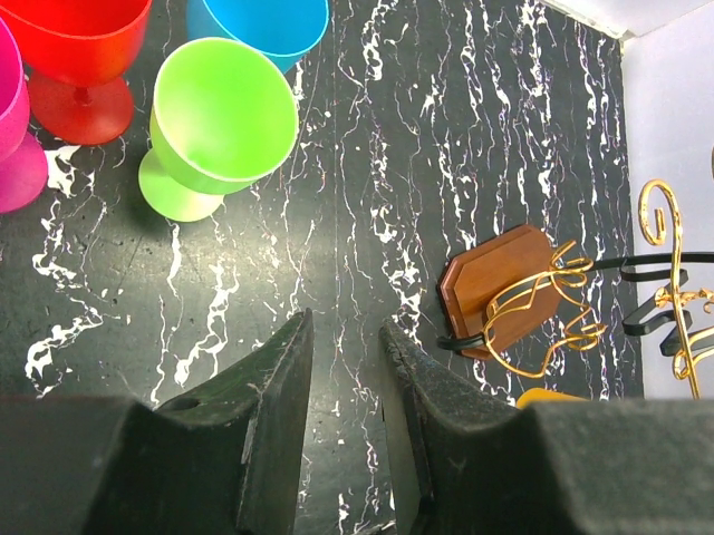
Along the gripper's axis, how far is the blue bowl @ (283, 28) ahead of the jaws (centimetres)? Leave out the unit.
25.4
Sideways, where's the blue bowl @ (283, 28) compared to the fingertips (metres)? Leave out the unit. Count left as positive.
0.047
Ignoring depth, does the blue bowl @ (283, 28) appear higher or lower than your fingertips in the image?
higher
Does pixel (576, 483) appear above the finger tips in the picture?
no
